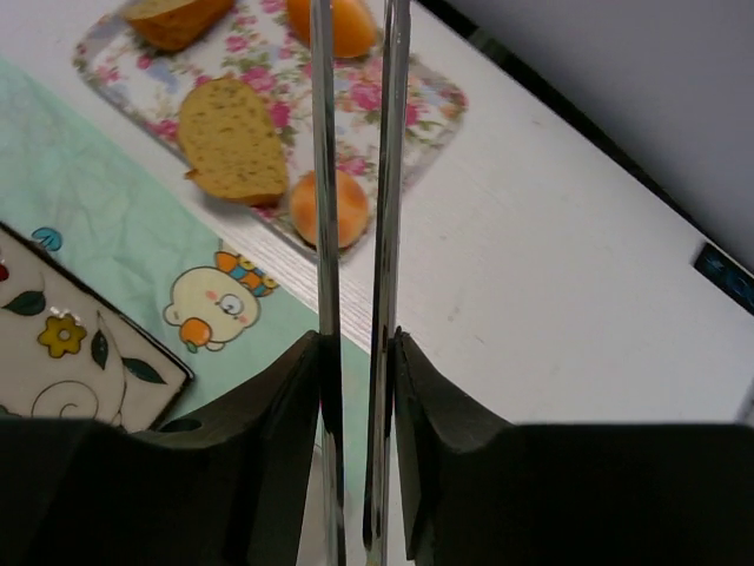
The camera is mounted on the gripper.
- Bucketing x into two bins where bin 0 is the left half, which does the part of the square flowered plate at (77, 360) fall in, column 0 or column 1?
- Column 0.
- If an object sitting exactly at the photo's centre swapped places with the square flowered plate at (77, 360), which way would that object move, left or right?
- Left.
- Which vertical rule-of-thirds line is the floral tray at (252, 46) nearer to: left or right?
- Left.
